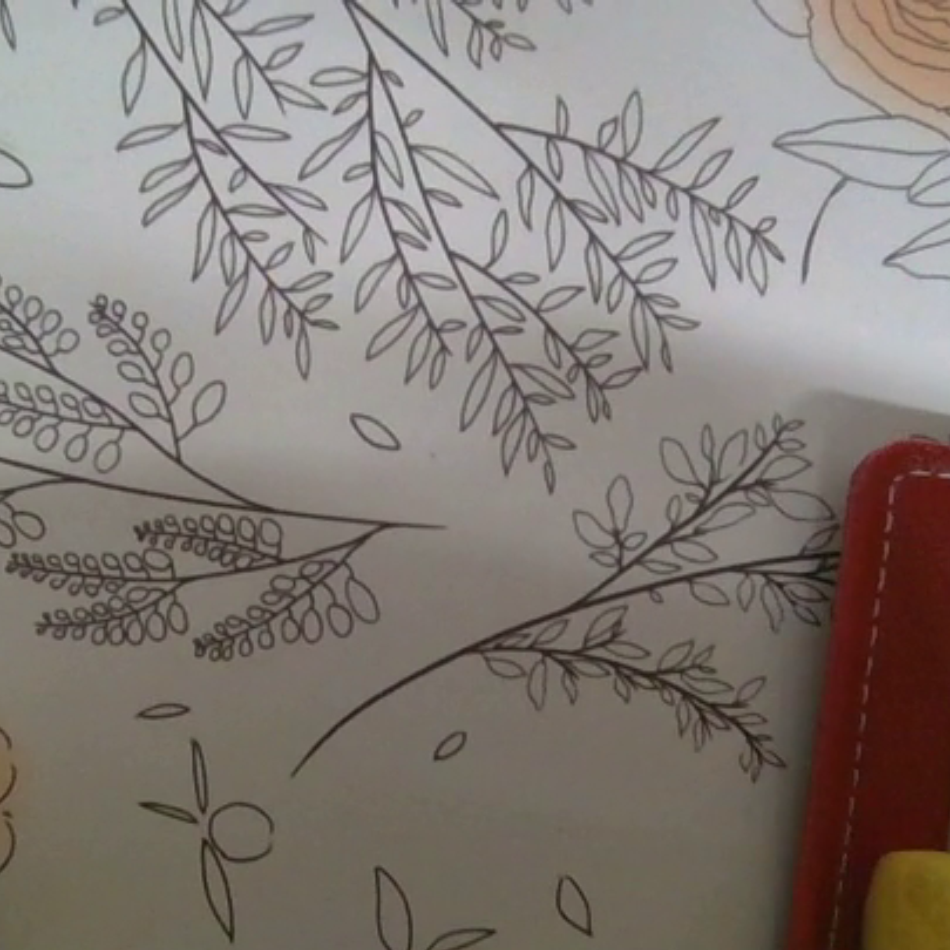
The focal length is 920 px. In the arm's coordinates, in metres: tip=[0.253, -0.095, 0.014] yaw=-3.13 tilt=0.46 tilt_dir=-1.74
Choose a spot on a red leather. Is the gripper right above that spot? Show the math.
Red leather: at (923, 503)
Spot straight below the gripper: (421, 887)
Gap right in the picture ≈ 0.050 m
Gap up in the picture ≈ 0.040 m
Picture right, in the arm's axes = (cos(yaw), sin(yaw)) = (cos(-3.13), sin(-3.13)) = (-1.000, -0.012)
Picture up, in the arm's axes = (-sin(yaw), cos(yaw)) = (0.012, -1.000)
Move = gap right * picture right + gap up * picture up = 0.050 * (-1.000, -0.012) + 0.040 * (0.012, -1.000) = (-0.050, -0.041) m
Goal = tip + move = (0.253, -0.095) + (-0.050, -0.041) = (0.203, -0.136) m
Distance to move = sqrt((-0.050)^2 + (-0.041)^2) = 0.065 m
Lined up (within 0.02 m)? 0.065 >= 0.02, so no
